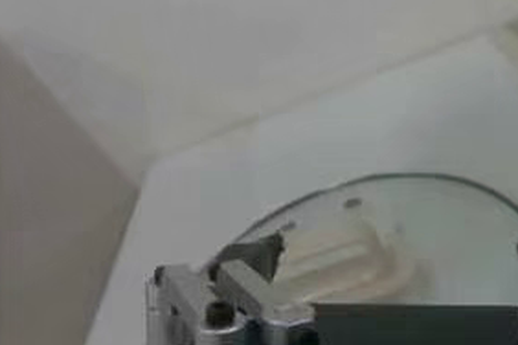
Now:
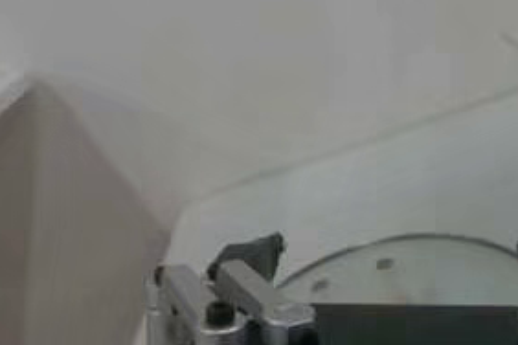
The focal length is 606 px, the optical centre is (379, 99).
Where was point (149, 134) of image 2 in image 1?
[110, 90]
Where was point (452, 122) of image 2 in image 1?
[421, 65]
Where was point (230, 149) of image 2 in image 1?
[195, 102]
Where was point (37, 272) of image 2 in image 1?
[4, 236]
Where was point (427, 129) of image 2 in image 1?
[395, 74]
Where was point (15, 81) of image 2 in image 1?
out of view
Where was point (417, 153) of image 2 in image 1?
[386, 97]
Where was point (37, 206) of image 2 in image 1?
out of view
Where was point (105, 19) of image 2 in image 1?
out of view
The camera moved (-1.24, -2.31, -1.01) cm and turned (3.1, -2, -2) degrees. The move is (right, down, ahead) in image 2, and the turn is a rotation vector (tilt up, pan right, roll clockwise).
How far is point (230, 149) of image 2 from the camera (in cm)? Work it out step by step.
Same point in image 1: (195, 102)
Lens distortion: small
Without the rotation = (195, 102) rotated by (-3.1, 2, 2) degrees = (217, 129)
Disparity in y = 129 − 149 = -20 px
Pixels from centre = 129 − 99 = 30 px
Depth = (focal length × move down − pixels from centre × move ahead) ÷ disparity = (606 × (-2.31) − 30 × (-1.01)) ÷ (-20) = (-1399.86 − (-30.3)) ÷ (-20) = -1369.56 ÷ (-20) = 68.5 cm
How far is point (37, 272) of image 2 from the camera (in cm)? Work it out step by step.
Same point in image 1: (4, 236)
Lens distortion: small
Without the rotation = (4, 236) rotated by (-3.1, 2, 2) degrees = (23, 255)
Disparity in y = 255 − 272 = -17 px
Pixels from centre = 255 − 99 = 156 px
Depth = (focal length × move down − pixels from centre × move ahead) ÷ disparity = (606 × (-2.31) − 156 × (-1.01)) ÷ (-17) = (-1399.86 − (-157.56)) ÷ (-17) = -1242.3 ÷ (-17) = 73.1 cm
